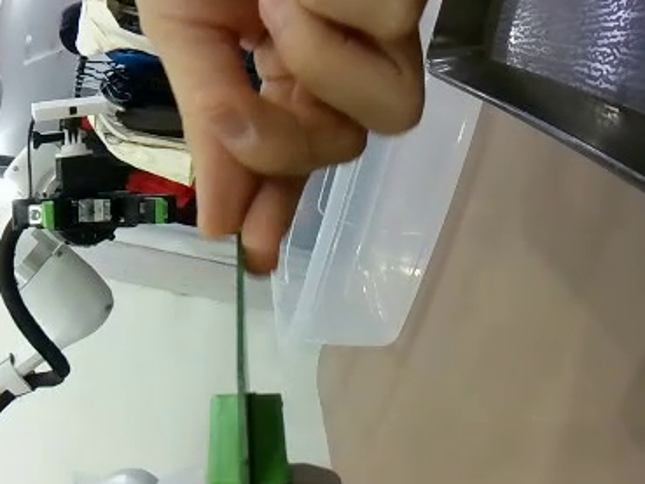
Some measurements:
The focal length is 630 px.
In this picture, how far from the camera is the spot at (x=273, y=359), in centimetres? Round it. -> Depth: 189 centimetres.
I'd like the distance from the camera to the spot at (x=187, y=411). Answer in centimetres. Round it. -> Close to 194 centimetres.
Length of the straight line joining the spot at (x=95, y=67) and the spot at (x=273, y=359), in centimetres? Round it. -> approx 104 centimetres
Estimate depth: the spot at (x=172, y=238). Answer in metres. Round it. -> 2.07 metres from the camera.
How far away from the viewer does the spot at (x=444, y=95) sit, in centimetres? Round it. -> Its depth is about 46 centimetres.
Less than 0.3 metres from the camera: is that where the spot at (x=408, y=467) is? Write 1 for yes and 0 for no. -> 0
